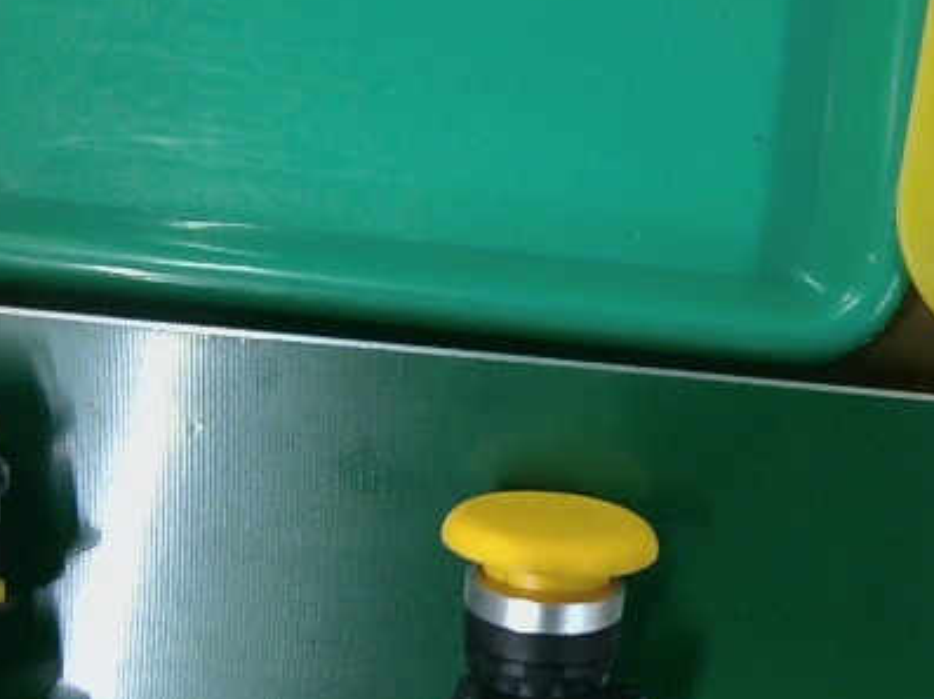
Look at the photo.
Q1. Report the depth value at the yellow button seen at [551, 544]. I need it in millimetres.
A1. I'd estimate 195 mm.

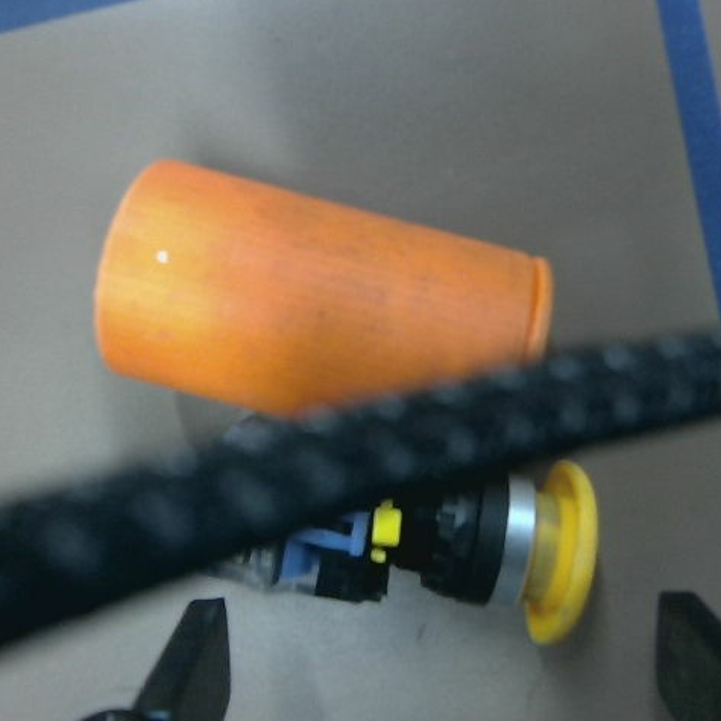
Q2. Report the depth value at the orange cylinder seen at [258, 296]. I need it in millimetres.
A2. I'd estimate 125 mm.

